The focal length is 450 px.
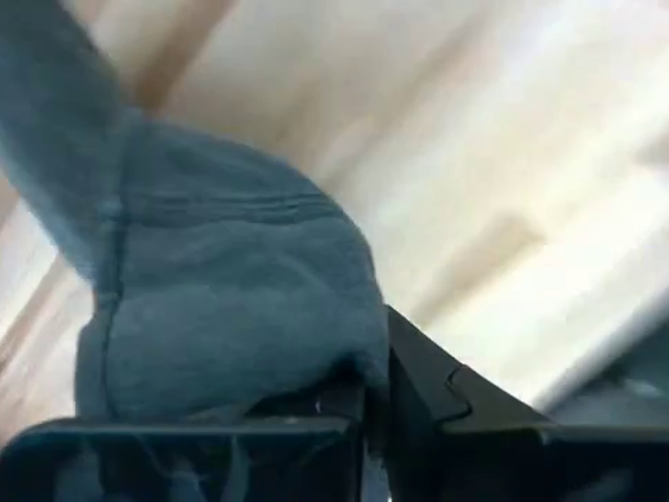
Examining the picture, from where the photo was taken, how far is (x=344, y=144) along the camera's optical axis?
0.775 ft

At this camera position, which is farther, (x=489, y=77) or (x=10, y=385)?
(x=10, y=385)

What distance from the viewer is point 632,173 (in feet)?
0.838

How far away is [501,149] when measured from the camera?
0.801 ft

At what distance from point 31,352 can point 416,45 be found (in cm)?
28.4

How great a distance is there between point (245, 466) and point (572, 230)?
0.907 ft

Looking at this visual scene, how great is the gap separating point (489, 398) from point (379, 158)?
19.0 centimetres

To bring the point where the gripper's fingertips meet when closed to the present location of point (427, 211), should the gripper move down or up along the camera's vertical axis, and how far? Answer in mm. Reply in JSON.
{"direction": "up", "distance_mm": 42}

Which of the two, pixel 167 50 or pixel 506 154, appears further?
pixel 506 154

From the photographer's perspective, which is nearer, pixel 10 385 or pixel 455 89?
pixel 455 89

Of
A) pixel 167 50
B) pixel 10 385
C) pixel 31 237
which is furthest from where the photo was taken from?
pixel 10 385

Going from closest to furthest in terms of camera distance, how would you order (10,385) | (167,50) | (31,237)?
(167,50), (31,237), (10,385)

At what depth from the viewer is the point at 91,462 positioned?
0.112 feet

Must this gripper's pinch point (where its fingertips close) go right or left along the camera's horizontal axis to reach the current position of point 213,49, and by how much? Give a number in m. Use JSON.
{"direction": "left", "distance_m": 0.065}

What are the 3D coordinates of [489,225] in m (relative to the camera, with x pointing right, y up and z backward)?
(0.089, 0.015, -0.262)

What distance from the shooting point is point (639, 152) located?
0.251 meters

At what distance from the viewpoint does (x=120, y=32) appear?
0.207m

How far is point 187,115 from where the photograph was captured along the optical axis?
0.224 metres

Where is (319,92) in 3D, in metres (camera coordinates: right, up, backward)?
(-0.007, 0.079, -0.225)

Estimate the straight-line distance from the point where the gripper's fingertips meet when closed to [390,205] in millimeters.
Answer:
151

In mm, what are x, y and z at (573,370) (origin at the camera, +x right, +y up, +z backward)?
(164, -82, -311)

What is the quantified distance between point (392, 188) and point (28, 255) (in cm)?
20.6

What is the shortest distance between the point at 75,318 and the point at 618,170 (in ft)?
1.066

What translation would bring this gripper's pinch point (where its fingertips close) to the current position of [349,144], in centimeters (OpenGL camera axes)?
(0.0, 7.6, -12.7)

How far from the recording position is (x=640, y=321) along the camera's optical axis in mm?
298

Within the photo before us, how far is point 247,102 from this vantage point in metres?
0.224

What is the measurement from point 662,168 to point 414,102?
0.486 feet
